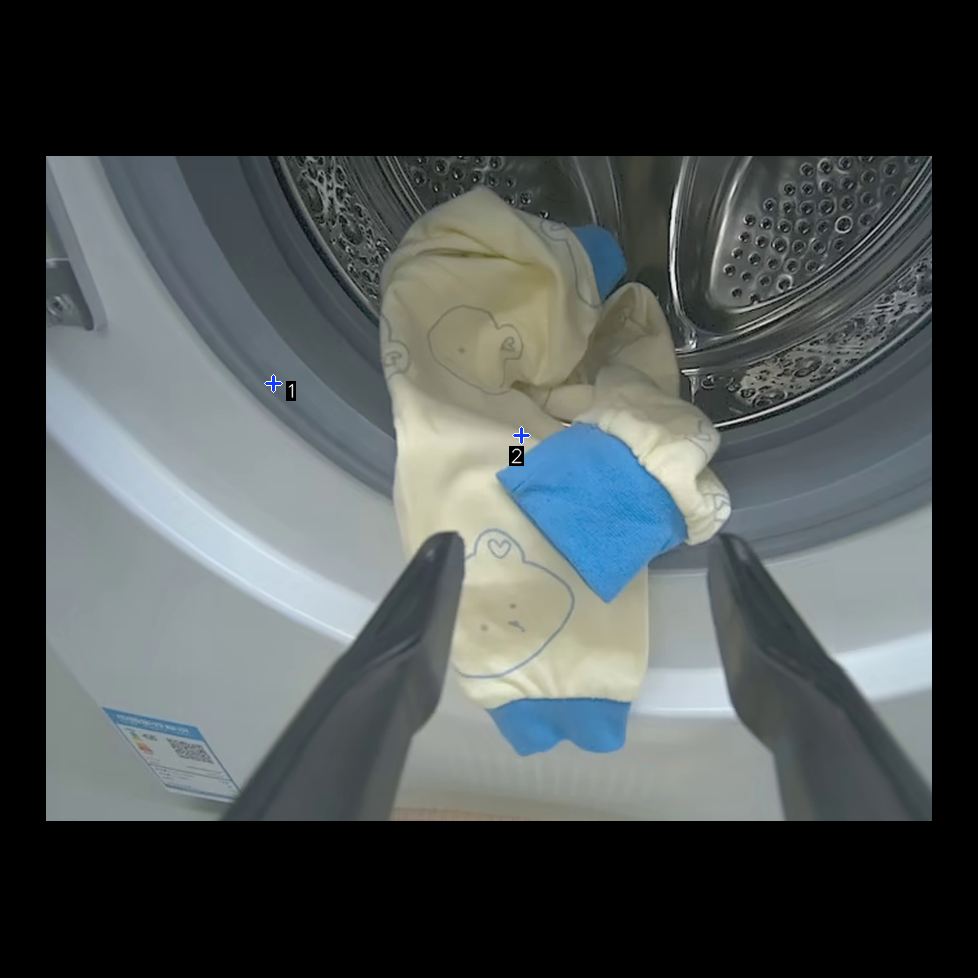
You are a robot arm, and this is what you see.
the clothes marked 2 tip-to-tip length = 24cm
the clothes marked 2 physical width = 12cm
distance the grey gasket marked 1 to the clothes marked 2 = 9cm
